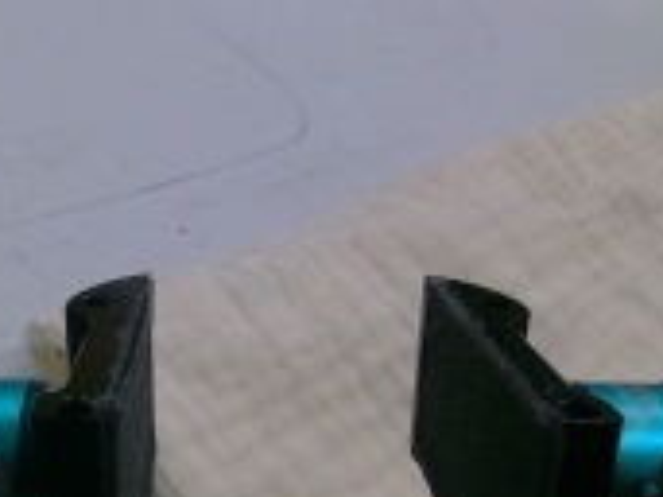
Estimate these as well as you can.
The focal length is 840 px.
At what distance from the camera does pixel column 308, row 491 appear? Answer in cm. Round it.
17
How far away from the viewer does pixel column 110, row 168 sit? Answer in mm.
233
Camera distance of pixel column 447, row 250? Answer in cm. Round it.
25
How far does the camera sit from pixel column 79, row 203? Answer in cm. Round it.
22
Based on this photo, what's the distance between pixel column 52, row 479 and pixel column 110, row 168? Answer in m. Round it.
0.17
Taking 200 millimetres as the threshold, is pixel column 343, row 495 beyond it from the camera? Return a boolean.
False
